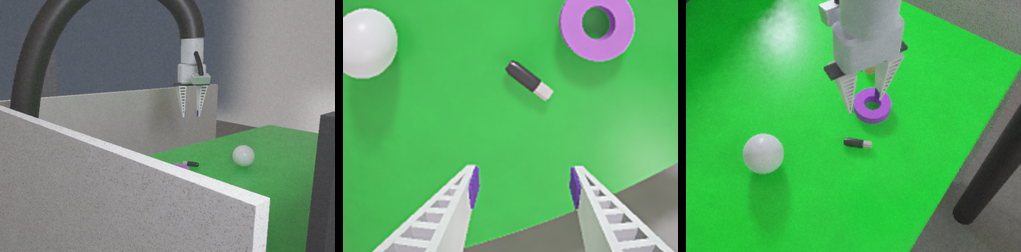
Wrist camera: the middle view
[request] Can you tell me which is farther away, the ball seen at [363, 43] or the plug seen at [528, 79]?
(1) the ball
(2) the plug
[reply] 2
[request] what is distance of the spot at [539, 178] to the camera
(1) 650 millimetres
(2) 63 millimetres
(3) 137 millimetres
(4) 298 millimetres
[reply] 4
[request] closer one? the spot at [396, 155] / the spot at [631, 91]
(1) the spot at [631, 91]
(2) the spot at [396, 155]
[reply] 1
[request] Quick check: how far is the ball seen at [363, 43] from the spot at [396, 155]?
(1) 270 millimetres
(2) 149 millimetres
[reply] 2
